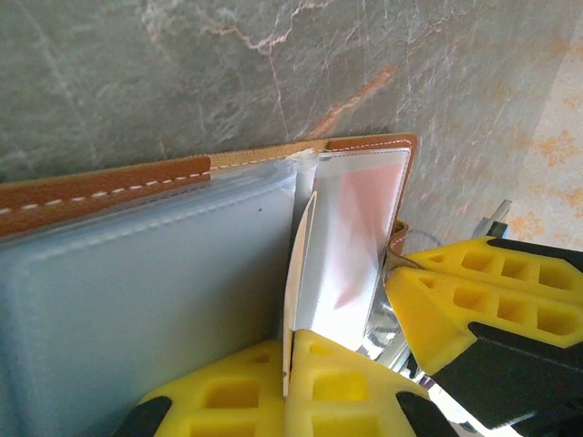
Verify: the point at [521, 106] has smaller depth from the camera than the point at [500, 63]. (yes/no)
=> no
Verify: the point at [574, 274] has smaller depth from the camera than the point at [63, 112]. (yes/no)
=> no
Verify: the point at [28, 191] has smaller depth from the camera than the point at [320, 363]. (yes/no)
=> yes
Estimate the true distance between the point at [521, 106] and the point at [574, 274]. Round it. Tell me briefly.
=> My estimate is 30 cm.
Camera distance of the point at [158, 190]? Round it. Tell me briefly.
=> Its depth is about 6 cm.
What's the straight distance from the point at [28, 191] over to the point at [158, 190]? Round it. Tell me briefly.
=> The distance is about 2 cm.
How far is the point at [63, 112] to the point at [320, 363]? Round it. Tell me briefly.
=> Just about 6 cm.
